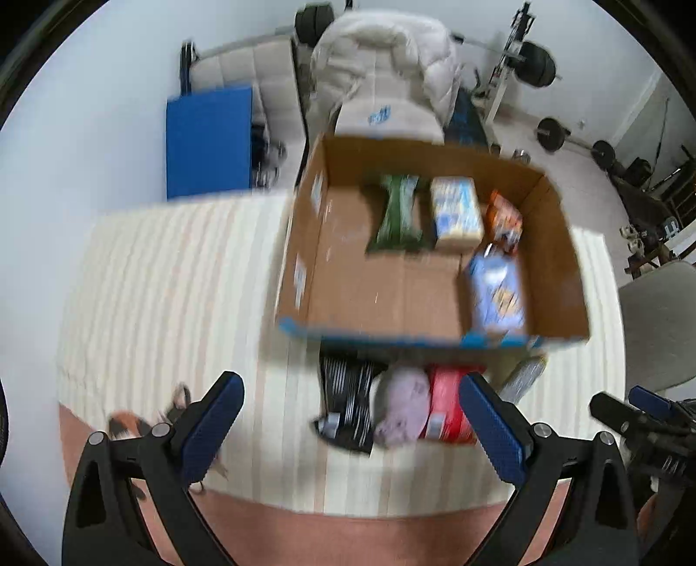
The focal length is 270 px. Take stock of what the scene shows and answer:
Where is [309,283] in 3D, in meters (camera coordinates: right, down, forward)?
(-0.050, -0.015, 0.333)

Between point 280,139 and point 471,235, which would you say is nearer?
point 471,235

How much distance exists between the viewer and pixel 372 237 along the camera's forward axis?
1.223 ft

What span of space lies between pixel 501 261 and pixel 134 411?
60.7 centimetres

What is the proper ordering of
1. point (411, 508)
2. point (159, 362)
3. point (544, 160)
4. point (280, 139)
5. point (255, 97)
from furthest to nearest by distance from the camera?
point (544, 160)
point (280, 139)
point (255, 97)
point (159, 362)
point (411, 508)

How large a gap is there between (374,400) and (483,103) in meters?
2.080

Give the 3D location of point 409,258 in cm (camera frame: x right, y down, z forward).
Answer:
(8.4, -5.0, 36.3)

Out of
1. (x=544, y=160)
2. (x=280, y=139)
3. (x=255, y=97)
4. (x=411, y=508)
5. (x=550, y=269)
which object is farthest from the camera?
(x=544, y=160)

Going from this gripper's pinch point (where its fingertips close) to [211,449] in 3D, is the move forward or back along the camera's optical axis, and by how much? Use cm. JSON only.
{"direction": "back", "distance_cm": 5.9}

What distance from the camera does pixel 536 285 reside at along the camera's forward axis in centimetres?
32.7

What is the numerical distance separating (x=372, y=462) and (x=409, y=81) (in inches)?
49.75

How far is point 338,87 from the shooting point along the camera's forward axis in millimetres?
880

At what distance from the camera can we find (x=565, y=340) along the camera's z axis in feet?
0.739

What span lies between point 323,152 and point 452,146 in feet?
0.566

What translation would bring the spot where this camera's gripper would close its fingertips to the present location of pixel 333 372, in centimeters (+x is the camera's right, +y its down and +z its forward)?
(-1.8, 5.6, 17.8)

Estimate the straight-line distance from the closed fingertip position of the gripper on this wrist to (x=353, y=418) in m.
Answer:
0.192

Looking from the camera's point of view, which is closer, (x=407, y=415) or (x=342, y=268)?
(x=407, y=415)

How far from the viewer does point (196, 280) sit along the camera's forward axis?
0.368m

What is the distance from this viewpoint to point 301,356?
332 millimetres

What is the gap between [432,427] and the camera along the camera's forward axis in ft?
0.902

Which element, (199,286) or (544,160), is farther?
(544,160)

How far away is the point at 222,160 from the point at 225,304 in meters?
0.573

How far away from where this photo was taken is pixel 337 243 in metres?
0.371

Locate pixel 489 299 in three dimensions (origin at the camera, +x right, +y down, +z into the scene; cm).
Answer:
(17.6, 0.5, 30.4)

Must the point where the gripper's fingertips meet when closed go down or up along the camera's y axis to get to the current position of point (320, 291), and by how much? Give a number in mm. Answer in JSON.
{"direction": "up", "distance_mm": 40}

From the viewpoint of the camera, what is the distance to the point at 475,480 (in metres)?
0.273

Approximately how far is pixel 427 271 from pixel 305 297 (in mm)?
170
